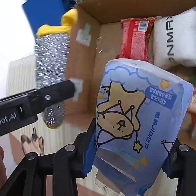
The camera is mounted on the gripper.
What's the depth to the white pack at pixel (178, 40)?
Around 0.167 m
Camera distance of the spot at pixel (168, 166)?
Around 0.067 m
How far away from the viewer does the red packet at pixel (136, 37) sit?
Around 0.240 m
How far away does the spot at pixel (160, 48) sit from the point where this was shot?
Around 0.202 m
